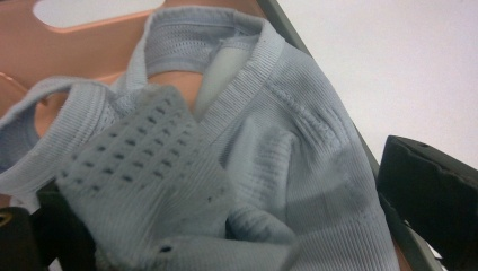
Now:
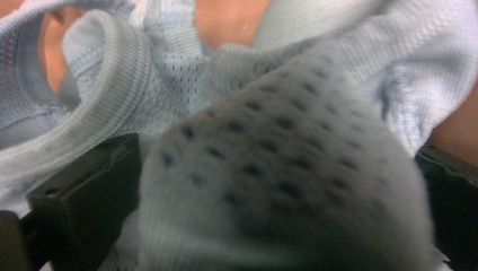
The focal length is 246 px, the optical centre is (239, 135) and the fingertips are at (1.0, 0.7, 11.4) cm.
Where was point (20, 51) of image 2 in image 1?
[25, 125]
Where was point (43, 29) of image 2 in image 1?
[35, 111]
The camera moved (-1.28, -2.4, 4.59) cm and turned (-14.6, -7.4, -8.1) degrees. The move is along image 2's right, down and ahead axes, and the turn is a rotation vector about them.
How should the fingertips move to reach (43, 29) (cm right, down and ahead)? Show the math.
Match in image 1: (35, 111)
Lens distortion: small
With the camera's turn undone = (35, 111) rotated by (14.6, 7.4, 8.1) degrees = (81, 24)
Parallax in x = 81 - 43 = 38 px
Pixels from centre = 81 - 239 = -158 px
Depth = (focal length * move right - pixels from centre * move ahead) / parallax = (246 * (-1.28) - (-158) * 4.59) / 38 = (-314.88 - (-725.22)) / 38 = 410.34 / 38 = 10.8 cm
Right of the camera = (x - centre x) * depth / focal length = (43 - 239) * 10.8 / 246 = -8.6 cm
Down from the camera = (y - centre y) * depth / focal length = (29 - 135) * 10.8 / 246 = -4.7 cm
Offset = (right, down, depth) - fingertips = (-8.6, -4.7, 10.8) - (1.0, 0.7, 11.4) = (-9.6, -5.4, -0.6) cm
Would the fingertips close on that exact spot? no
